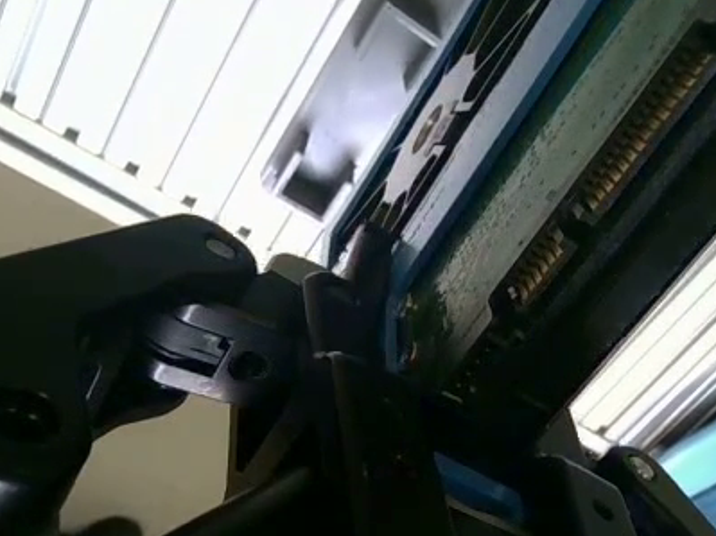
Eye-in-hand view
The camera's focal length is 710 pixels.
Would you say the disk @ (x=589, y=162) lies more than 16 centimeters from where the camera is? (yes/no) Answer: No.
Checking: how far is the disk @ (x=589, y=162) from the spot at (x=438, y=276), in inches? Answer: 1.4 inches.
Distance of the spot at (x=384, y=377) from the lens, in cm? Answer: 9.6 centimeters.
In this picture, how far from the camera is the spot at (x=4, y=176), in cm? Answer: 133.6 centimeters.
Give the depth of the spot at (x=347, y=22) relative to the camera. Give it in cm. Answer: 41.9 centimeters.
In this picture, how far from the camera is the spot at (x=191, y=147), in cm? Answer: 45.7 centimeters.
